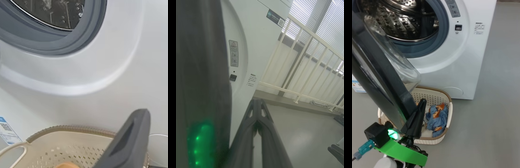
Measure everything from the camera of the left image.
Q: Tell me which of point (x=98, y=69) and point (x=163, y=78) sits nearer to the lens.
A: point (x=163, y=78)
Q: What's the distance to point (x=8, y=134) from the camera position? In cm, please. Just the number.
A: 85.1
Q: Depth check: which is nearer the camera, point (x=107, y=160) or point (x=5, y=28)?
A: point (x=107, y=160)
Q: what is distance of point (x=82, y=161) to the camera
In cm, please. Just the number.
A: 69.5
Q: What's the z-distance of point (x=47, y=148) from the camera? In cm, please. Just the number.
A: 68.7
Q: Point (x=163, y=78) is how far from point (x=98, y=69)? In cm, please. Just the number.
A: 13.5
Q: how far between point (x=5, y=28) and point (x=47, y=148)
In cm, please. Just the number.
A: 25.8
